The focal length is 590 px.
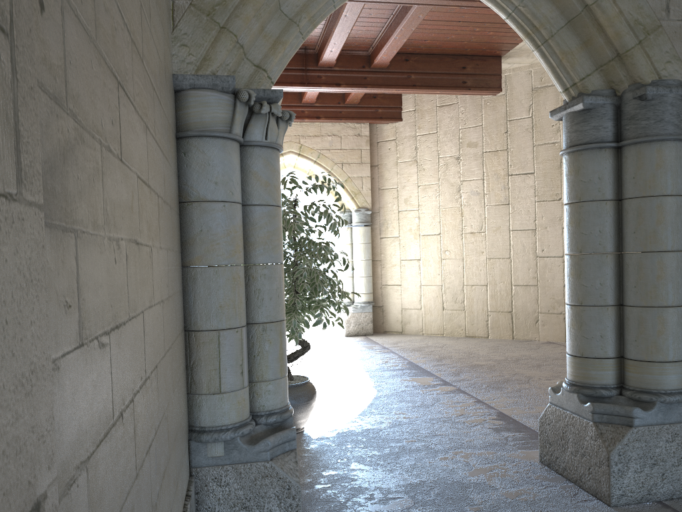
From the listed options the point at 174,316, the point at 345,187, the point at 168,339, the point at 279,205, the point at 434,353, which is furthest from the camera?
the point at 345,187

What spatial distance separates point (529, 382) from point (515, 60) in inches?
159

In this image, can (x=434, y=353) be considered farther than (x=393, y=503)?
Yes

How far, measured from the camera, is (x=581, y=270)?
2.64 metres

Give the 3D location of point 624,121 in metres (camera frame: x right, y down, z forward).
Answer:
(1.22, -0.70, 2.54)

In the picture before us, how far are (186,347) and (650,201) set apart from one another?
6.46ft

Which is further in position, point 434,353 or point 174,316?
point 434,353

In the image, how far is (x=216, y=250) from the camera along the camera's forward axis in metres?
2.13

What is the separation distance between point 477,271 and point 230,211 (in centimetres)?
586

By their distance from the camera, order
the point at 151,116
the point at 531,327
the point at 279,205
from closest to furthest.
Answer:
1. the point at 151,116
2. the point at 279,205
3. the point at 531,327

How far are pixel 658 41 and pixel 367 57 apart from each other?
4399mm

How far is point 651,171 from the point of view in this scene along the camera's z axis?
2464 millimetres

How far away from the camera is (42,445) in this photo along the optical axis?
0.54 metres

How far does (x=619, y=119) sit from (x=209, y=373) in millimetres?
2043

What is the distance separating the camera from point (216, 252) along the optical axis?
2.13m

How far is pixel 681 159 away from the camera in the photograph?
2.47 metres

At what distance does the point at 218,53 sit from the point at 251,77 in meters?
0.21

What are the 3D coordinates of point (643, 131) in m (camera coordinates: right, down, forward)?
(1.27, -0.64, 2.47)

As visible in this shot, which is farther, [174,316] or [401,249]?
[401,249]

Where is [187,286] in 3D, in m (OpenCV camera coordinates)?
(-0.55, 0.01, 2.13)

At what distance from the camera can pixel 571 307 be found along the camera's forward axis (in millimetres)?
2697

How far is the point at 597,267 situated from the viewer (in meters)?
2.60

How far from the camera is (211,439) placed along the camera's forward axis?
212 cm
